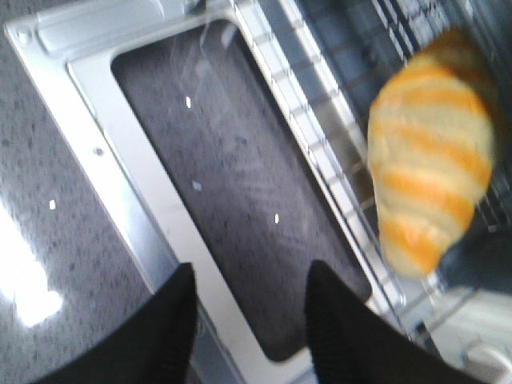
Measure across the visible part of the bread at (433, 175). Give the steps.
True size ≈ 11.8 cm
Edges: (426, 47), (439, 262)
Size in the image = √((439 - 426)² + (262 - 47)²) = 215 px
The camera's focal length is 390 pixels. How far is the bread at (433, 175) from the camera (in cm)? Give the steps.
Depth = focal length × true size / size in the image = 390 × 11.8 / 215 = 21.4 cm
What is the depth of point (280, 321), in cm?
28.4
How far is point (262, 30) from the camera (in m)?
0.258
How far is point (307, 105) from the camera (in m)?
0.264
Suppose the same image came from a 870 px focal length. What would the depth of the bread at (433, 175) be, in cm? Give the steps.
Depth = focal length × true size / size in the image = 870 × 11.8 / 215 = 47.7 cm
